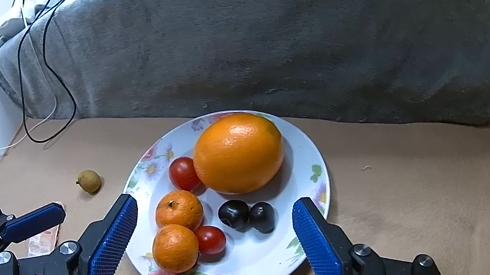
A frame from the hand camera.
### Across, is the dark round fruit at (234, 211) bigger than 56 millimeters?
No

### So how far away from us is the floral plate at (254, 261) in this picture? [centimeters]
Approximately 15.9 centimeters.

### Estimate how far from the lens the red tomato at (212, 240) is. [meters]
0.172 meters, roughly.

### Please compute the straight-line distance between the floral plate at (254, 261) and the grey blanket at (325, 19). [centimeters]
My estimate is 19.1 centimeters.

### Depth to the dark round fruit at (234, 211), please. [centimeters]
The camera is 18.4 centimeters from the dark round fruit at (234, 211).

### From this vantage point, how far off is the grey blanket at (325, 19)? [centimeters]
16.2 centimeters, roughly.

